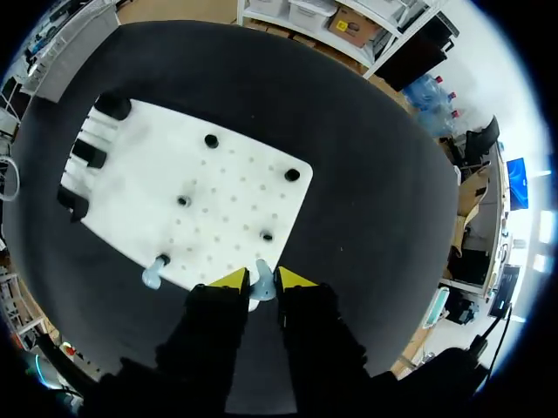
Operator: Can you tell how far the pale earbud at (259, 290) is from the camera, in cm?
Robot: Looks like 10.2 cm.
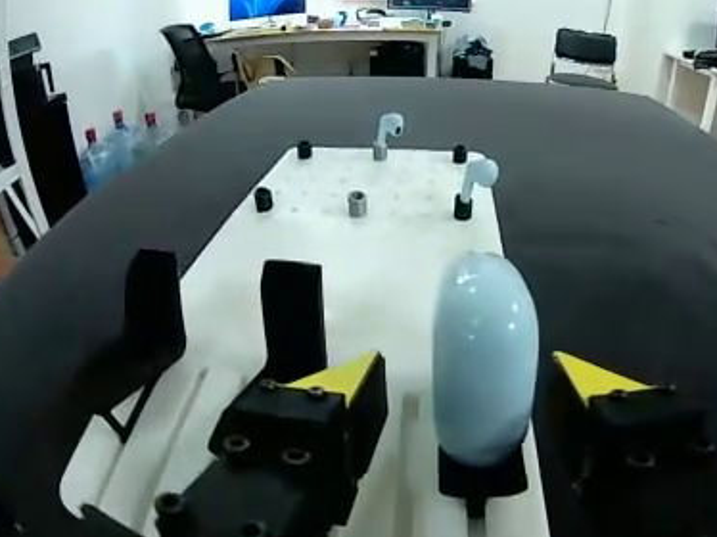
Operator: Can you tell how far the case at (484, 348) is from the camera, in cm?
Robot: Looks like 8.0 cm.
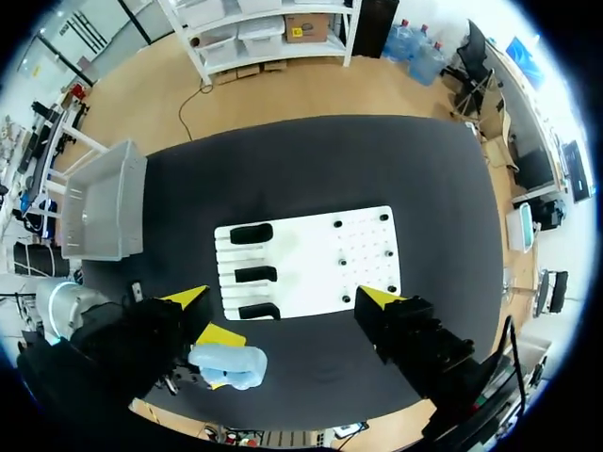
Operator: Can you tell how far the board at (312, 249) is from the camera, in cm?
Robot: Looks like 30.2 cm.
